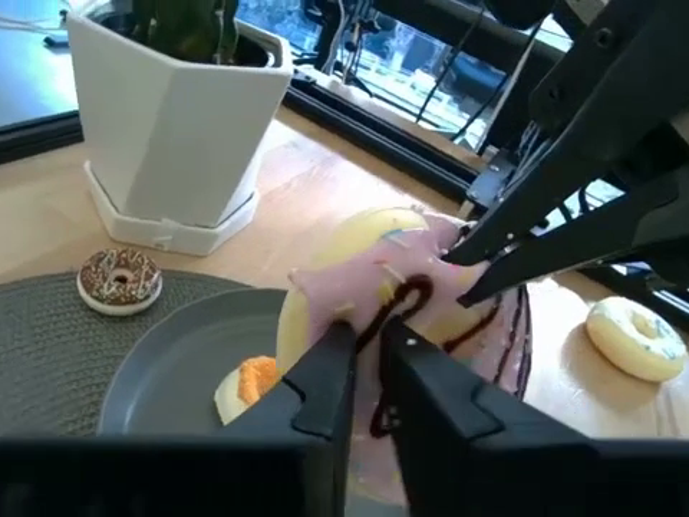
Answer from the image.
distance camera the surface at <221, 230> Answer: The surface at <221, 230> sits about 33.5 centimeters away.
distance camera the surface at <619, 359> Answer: The surface at <619, 359> sits about 41.4 centimeters away.
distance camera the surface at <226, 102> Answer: The surface at <226, 102> sits about 26.8 centimeters away.
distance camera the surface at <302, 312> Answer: The surface at <302, 312> sits about 11.4 centimeters away.
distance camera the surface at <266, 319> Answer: The surface at <266, 319> sits about 29.8 centimeters away.
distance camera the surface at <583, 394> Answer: The surface at <583, 394> sits about 37.7 centimeters away.
